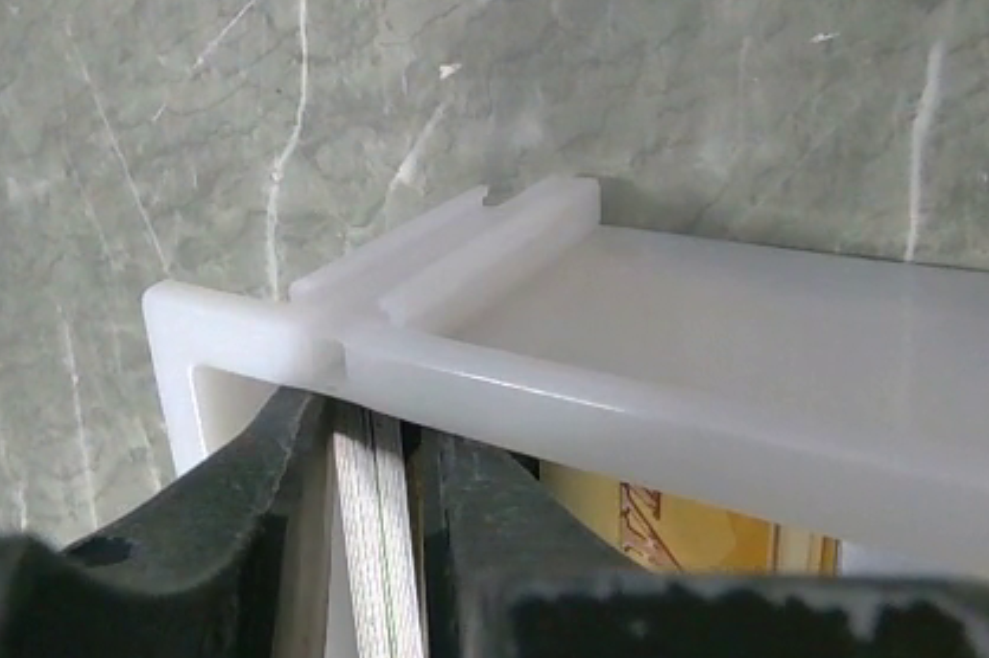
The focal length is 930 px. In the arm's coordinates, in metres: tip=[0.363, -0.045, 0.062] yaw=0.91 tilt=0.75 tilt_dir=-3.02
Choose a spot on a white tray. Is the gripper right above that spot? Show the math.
White tray: pixel (734, 356)
Spot straight below the gripper: (431, 385)
Gap right in the image ≈ 0.045 m
Gap up in the image ≈ 0.015 m
Image right, in the arm's axes = (cos(yaw), sin(yaw)) = (cos(0.91), sin(0.91)) = (0.614, 0.790)
Image up, in the arm's axes = (-sin(yaw), cos(yaw)) = (-0.790, 0.614)
Move = gap right × image right + gap up × image up = 0.045 × (0.614, 0.790) + 0.015 × (-0.790, 0.614) = (0.016, 0.045) m
Target = tip + move = (0.363, -0.045) + (0.016, 0.045) = (0.379, 0.000) m
Length of the move = √(0.016² + 0.045²) = 0.048 m
Lined up (within 0.02 m)? 0.048 ≥ 0.02, so no
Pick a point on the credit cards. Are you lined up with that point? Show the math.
Credit cards: pixel (379, 621)
Spot straight below the gripper: (431, 385)
Gap right in the image ≈ -0.005 m
Gap up in the image ≈ -0.043 m
Image right, in the arm's axes = (cos(yaw), sin(yaw)) = (cos(0.91), sin(0.91)) = (0.614, 0.790)
Image up, in the arm's axes = (-sin(yaw), cos(yaw)) = (-0.790, 0.614)
Move = gap right × image right + gap up × image up = -0.005 × (0.614, 0.790) + (-0.043) × (-0.790, 0.614) = (0.031, -0.030) m
Target = tip + move = (0.363, -0.045) + (0.031, -0.030) = (0.394, -0.075) m
Length of the move = √(0.031² + (-0.030)²) = 0.043 m
Lined up (within 0.02 m)? 0.043 ≥ 0.02, so no
